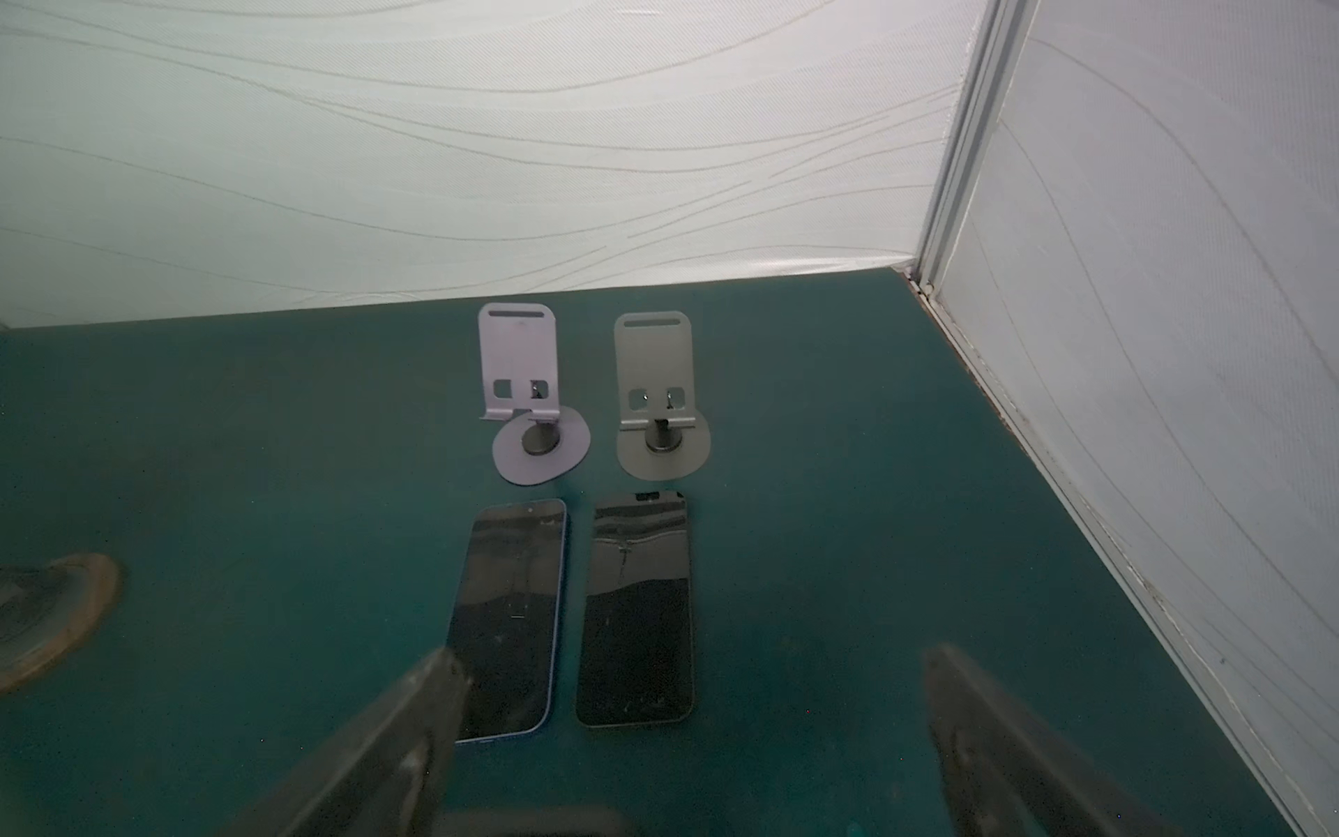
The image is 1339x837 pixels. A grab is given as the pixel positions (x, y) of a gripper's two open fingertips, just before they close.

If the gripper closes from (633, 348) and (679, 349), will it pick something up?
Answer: No

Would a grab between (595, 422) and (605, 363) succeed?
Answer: No

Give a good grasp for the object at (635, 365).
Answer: [[605, 347], [706, 350]]

